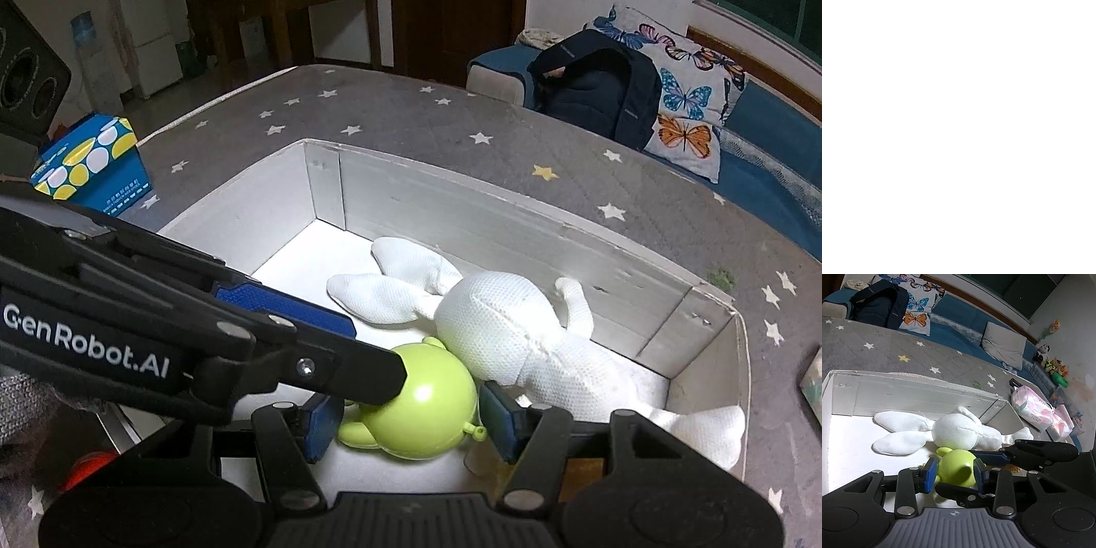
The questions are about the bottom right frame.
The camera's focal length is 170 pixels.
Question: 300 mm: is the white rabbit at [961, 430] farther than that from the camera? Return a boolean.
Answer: false

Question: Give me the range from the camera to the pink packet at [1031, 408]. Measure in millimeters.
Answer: 423

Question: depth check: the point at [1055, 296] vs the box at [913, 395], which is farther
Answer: point at [1055, 296]

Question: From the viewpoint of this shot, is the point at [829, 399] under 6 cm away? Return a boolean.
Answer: false

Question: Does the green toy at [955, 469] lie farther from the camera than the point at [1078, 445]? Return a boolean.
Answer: false

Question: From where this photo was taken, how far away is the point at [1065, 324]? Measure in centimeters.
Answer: 199.5

